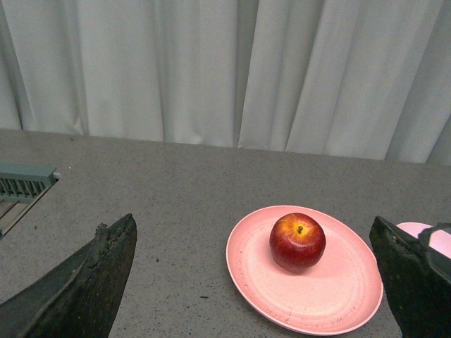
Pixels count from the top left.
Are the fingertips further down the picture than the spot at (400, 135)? yes
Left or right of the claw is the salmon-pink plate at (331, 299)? right
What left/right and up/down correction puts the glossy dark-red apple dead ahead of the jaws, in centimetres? right 8.9, then down 20.3
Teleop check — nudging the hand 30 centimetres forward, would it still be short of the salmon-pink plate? no
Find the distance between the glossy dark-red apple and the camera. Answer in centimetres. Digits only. 38.7
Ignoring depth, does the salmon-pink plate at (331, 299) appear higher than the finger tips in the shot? no
